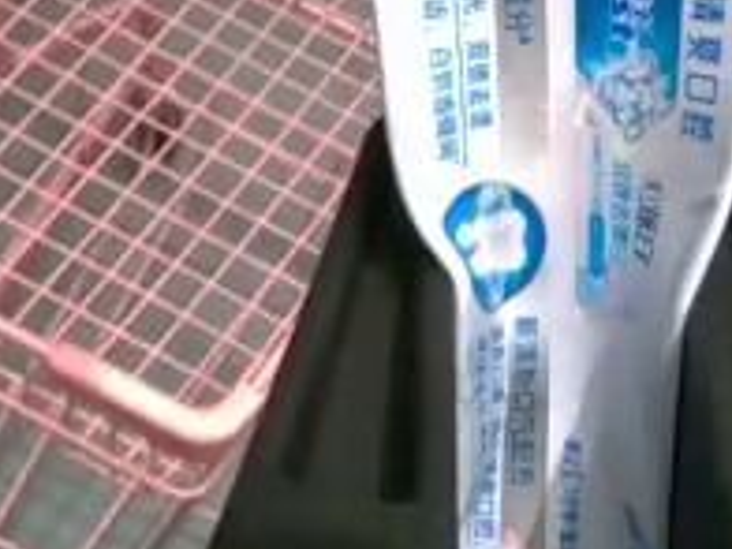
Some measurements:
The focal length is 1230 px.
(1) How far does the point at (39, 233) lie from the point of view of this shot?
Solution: 4.2 feet.
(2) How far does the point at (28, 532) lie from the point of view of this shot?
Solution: 3.9 feet.
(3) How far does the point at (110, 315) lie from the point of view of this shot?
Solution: 4.2 feet.
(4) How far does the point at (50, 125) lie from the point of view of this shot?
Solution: 4.4 feet.
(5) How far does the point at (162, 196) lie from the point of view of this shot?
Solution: 4.4 feet.
